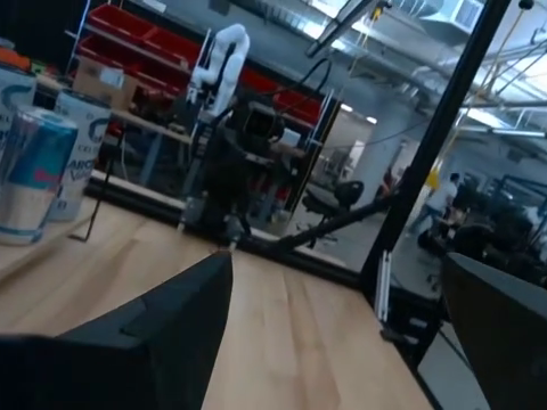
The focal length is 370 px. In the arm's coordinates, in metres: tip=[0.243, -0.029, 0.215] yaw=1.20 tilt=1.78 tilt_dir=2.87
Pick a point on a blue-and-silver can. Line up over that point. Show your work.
Blue-and-silver can: at (79, 107)
Where the gripper would land: below the image
Offset right in the image ≈ -0.291 m
Offset up in the image ≈ 0.317 m
Image right, in the arm's axes = (cos(yaw), sin(yaw)) = (cos(1.20), sin(1.20)) = (0.362, 0.932)
Image up, in the arm's axes = (-sin(yaw), cos(yaw)) = (-0.932, 0.362)
Move = offset right × image right + offset up × image up = -0.291 × (0.362, 0.932) + 0.317 × (-0.932, 0.362) = (-0.401, -0.156) m
Target = tip + move = (0.243, -0.029) + (-0.401, -0.156) = (-0.158, -0.185) m
Length of the move = √((-0.401)² + (-0.156)²) = 0.430 m
Lined up to begin with (within 0.02 m)? 0.430 ≥ 0.02, so no
